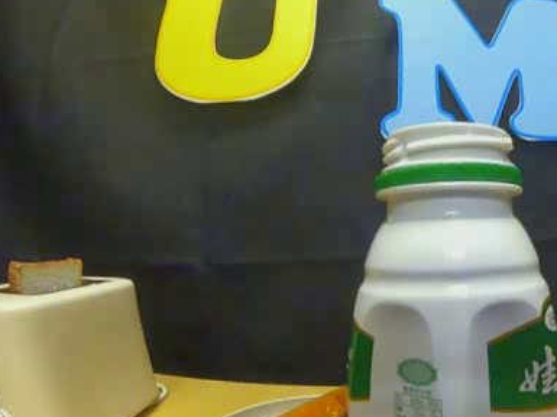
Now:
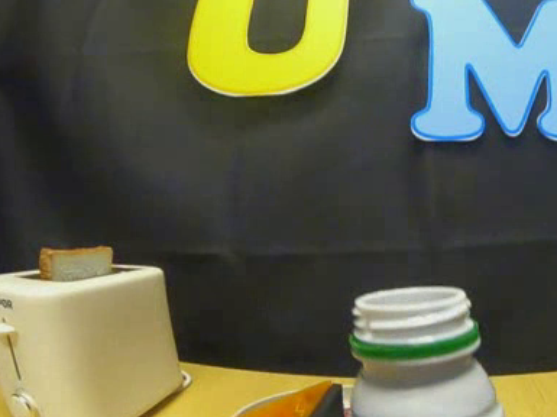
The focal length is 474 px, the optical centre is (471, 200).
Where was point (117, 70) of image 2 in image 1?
[86, 77]
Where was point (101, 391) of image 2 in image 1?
[77, 405]
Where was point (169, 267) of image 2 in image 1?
[139, 278]
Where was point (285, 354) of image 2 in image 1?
[261, 363]
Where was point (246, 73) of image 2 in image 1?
[214, 78]
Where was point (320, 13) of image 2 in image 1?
[288, 17]
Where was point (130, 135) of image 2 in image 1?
[100, 143]
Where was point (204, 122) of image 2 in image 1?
[173, 129]
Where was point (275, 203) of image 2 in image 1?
[245, 210]
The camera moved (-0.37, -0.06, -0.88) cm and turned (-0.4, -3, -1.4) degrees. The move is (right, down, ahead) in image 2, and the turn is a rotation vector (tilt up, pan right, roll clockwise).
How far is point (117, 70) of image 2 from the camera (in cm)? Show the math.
Same point in image 1: (86, 77)
Lens distortion: too large to triangulate
Depth by eye ~ 60.1 cm
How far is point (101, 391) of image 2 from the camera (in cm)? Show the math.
Same point in image 1: (77, 405)
Lens distortion: too large to triangulate
Depth by eye ~ 25.8 cm
